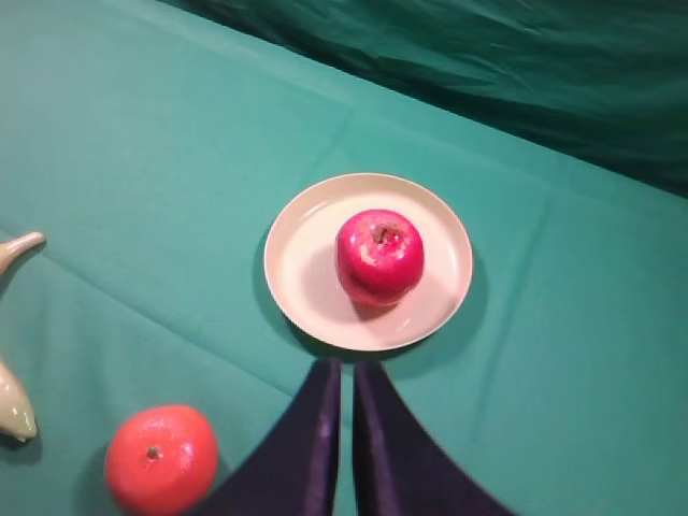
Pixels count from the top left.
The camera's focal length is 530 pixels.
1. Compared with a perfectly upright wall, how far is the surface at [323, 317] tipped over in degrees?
82
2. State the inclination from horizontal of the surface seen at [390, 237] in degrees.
5
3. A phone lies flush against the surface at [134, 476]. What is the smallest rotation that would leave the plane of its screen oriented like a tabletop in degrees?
13
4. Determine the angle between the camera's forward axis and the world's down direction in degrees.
31
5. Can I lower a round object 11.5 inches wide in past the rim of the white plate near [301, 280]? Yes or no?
No.
